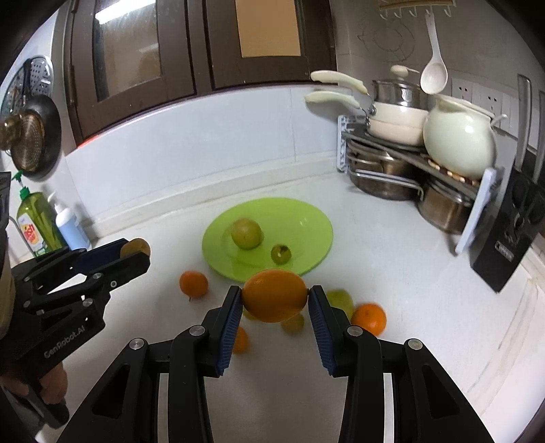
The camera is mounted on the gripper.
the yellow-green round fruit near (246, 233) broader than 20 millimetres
yes
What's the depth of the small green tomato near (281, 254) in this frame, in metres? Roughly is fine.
Its depth is about 0.29 metres.
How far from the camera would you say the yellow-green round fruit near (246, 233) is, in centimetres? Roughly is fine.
Looks like 32 centimetres.
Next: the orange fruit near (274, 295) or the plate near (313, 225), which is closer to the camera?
That's the orange fruit.
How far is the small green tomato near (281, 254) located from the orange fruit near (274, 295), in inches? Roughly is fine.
Estimated: 7 inches.
